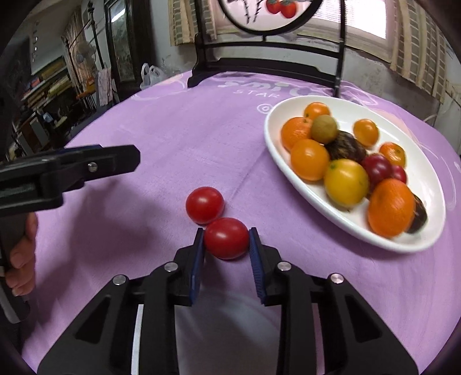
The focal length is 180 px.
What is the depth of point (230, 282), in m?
0.109
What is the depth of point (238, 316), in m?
0.093
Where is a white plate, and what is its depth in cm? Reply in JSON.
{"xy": [345, 220], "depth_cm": 9.2}
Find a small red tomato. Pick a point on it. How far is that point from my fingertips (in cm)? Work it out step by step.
Where the fingertips would meet: at (229, 237), depth ≈ 12.9 cm
Small red tomato: at (226, 237), depth ≈ 10.7 cm
Forward = object depth - fingertip depth = 10.7 - 12.9 = -2.2 cm
Right of the fingertips ≈ -0.2 cm
Down from the fingertips ≈ -0.6 cm
Distance = √(forward² + right² + down²) = √((-2.2)² + (-0.2)² + (-0.6)²) = 2.3 cm
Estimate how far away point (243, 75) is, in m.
0.388
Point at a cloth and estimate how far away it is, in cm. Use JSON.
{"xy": [200, 136], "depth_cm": 21.9}
